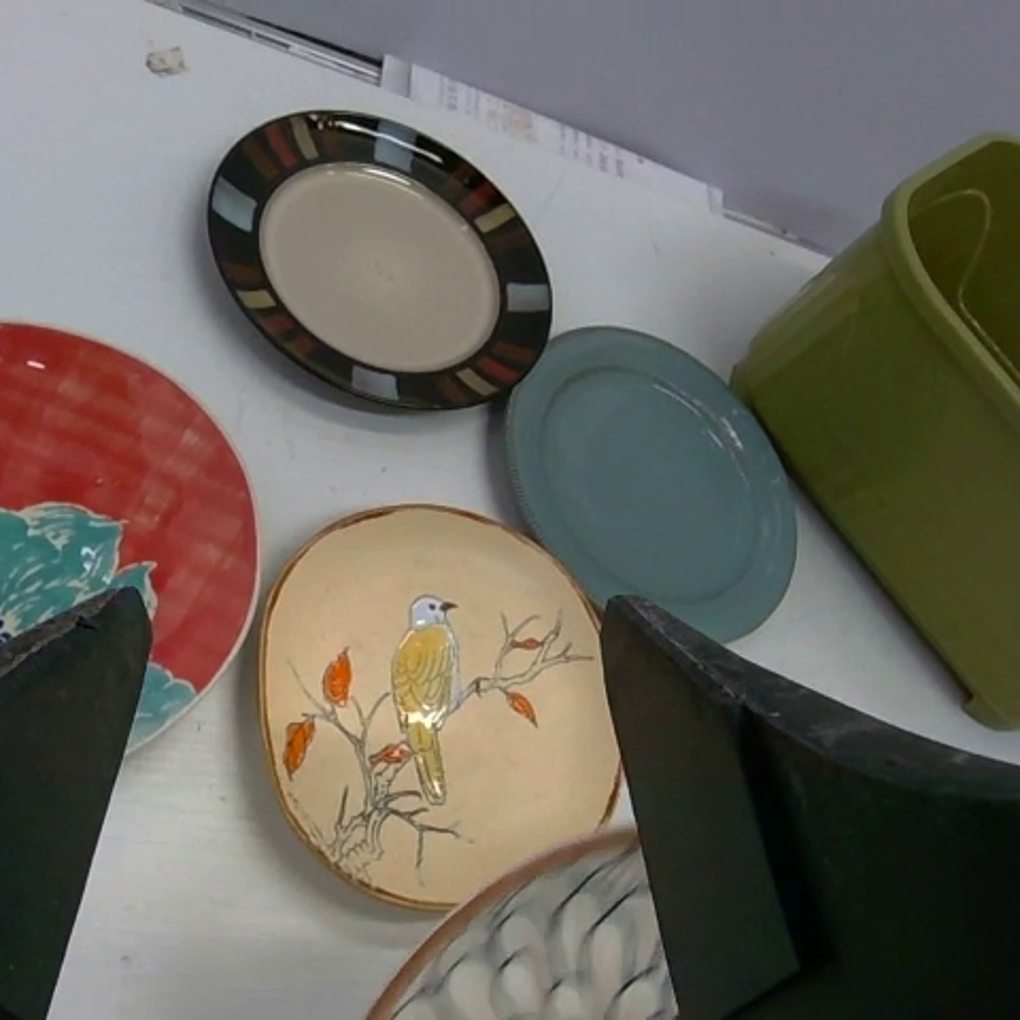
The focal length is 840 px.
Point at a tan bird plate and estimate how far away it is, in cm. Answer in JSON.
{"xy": [443, 749], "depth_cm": 40.8}
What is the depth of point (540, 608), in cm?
45.5
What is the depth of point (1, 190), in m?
0.449
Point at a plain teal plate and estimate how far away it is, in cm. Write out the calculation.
Location: (651, 479)
Edge pixels: (540, 360), (768, 612)
Size in the image = sqrt((768 - 540)^2 + (612 - 360)^2) = 340 px
Real size ≈ 21.0 cm
Depth = focal length * real size / size in the image = 840 * 21.0 / 340 = 51.9 cm
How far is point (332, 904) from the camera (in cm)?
36.9
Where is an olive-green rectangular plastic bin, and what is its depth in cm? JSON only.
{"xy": [919, 387], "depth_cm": 47.8}
